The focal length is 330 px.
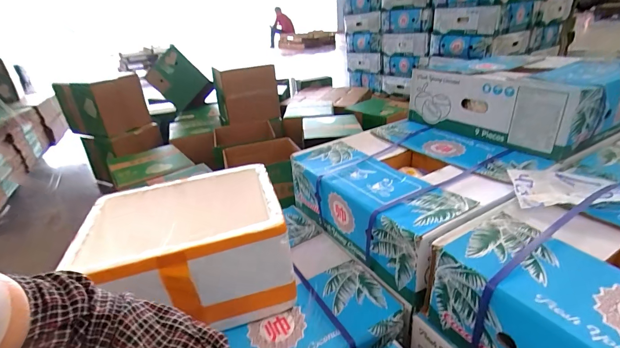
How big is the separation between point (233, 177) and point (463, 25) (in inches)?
74.46

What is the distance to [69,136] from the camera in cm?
199.7

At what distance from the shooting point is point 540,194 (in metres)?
0.586

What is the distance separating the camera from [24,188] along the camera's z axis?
159.8 cm

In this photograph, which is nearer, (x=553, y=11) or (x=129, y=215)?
(x=129, y=215)

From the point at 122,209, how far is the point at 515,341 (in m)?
0.710

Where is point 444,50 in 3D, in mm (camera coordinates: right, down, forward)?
(872, -807, 2124)

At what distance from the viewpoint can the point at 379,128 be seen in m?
0.996

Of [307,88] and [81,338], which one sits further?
[307,88]

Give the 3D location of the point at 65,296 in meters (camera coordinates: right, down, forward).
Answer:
(-0.233, 0.117, 0.311)

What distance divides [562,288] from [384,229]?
0.259 meters

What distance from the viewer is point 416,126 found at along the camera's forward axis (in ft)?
3.239

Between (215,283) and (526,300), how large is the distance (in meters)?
0.476

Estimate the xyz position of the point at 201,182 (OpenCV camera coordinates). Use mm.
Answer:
(-235, 18, 706)

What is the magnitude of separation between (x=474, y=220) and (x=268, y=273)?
0.368 meters

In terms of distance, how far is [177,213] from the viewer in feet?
2.305

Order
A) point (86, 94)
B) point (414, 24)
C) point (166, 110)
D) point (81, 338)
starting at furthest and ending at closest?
1. point (414, 24)
2. point (166, 110)
3. point (86, 94)
4. point (81, 338)

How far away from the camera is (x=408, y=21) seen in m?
2.235

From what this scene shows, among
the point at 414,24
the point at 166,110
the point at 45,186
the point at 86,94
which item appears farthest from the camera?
the point at 414,24

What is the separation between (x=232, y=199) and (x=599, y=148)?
0.834 metres

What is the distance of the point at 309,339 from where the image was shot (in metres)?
0.566

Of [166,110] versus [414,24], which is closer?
[166,110]

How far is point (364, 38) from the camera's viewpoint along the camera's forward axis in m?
2.661
